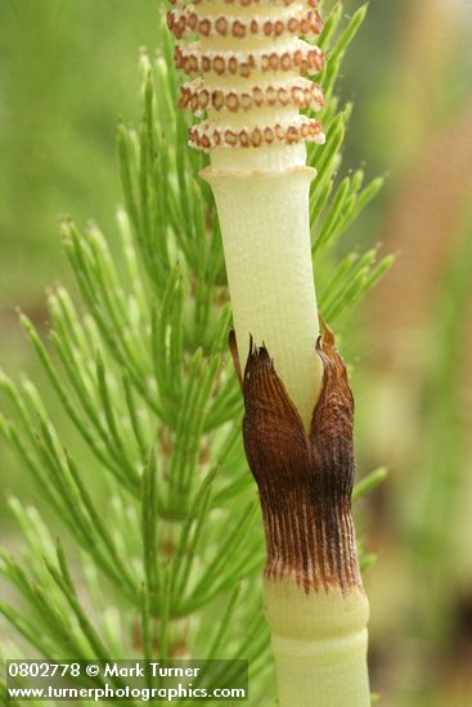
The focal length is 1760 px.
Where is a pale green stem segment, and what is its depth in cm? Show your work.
Location: (270, 260)
Opposite edges: (252, 152), (306, 427)
Size in the image = √((306 − 252)² + (427 − 152)²) = 280 px
Physical size ≈ 3.5 cm
Distance = focal length × physical size / size in the image = 1760 × 3.5 / 280 = 22.0 cm
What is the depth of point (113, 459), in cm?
26.0
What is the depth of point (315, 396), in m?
0.22
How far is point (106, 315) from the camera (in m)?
0.26
